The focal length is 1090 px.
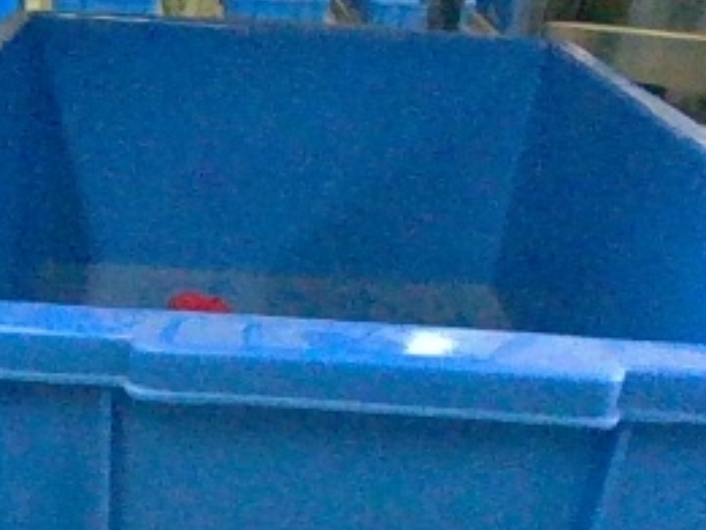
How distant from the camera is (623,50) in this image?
1.059 metres

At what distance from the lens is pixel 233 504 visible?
0.284 m

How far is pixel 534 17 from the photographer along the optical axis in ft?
3.987

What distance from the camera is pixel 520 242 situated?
29.53 inches

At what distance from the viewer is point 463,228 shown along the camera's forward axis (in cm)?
79.2

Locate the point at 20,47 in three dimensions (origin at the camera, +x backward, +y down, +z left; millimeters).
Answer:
(-650, -132, 200)

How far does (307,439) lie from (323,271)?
51.5 centimetres

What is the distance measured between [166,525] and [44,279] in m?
0.457

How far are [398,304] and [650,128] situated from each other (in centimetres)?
24.9

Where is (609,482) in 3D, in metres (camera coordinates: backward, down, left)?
(-0.286, 0.056, -0.065)

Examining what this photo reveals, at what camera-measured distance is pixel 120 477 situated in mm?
278

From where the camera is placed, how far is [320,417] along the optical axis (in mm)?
273

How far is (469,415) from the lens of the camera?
0.862 ft

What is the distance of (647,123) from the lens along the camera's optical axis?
1.814ft

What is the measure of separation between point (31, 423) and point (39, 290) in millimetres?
445

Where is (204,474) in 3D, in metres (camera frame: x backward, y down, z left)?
(-0.279, 0.055, 0.039)

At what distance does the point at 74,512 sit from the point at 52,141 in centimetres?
48.3
